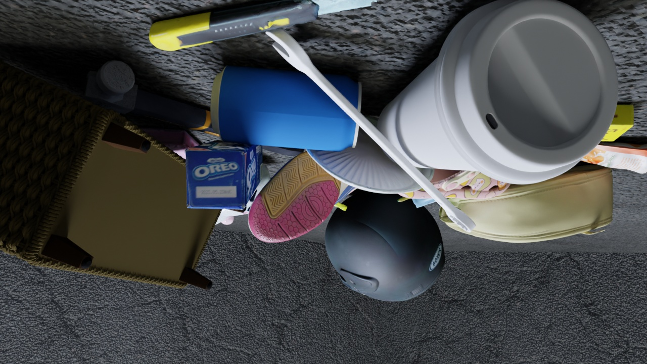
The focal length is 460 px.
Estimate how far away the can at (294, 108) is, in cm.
48.2
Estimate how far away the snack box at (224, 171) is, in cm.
52.8
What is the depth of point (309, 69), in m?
0.426
